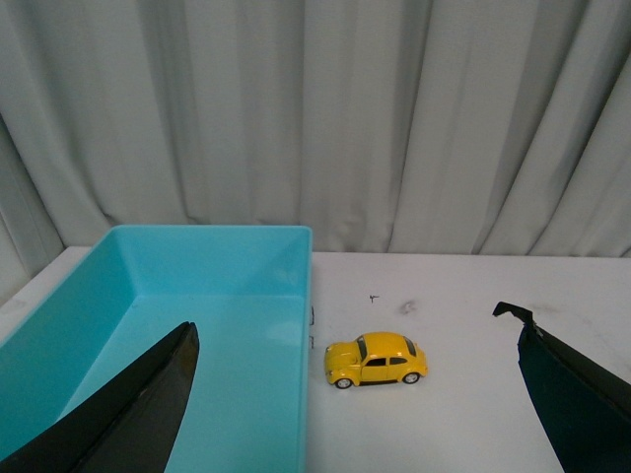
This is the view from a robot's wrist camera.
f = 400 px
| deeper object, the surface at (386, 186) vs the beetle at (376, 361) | The surface at (386, 186) |
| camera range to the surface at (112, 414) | 0.067 metres |
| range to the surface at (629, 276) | 0.563 metres |
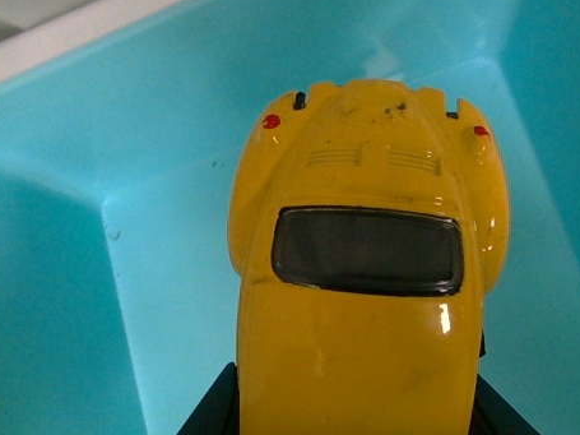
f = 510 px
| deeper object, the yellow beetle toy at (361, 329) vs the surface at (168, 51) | The surface at (168, 51) |
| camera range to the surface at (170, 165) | 0.265 metres |
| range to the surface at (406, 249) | 0.072 metres |
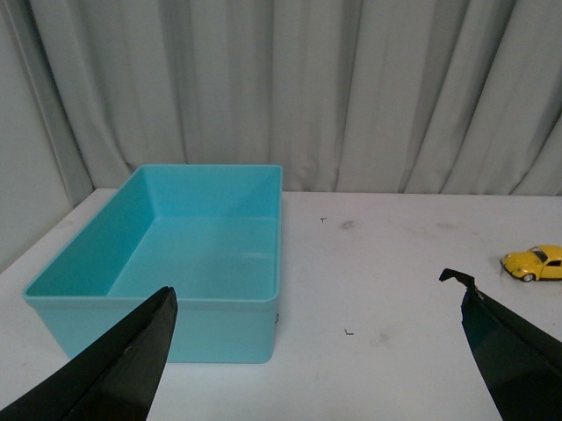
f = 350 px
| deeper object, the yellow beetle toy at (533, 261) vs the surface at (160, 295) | The yellow beetle toy at (533, 261) |
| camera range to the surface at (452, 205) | 0.690 metres |
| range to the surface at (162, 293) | 0.092 metres |
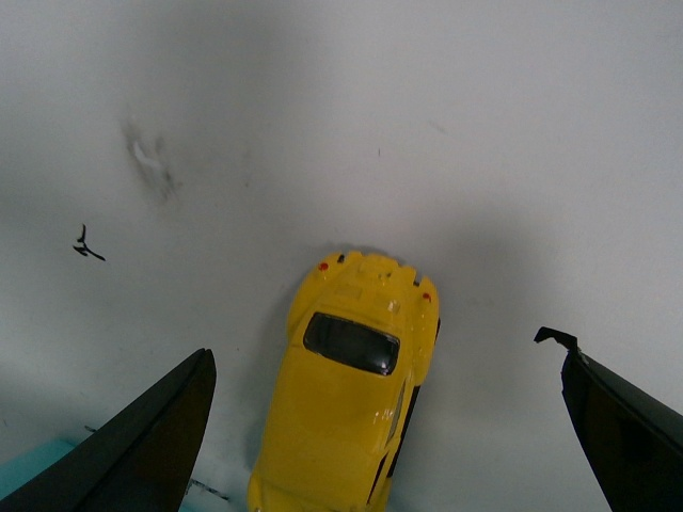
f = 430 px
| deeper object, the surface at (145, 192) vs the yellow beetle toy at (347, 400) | The surface at (145, 192) |
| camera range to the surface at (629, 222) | 0.127 metres |
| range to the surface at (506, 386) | 0.142 metres |
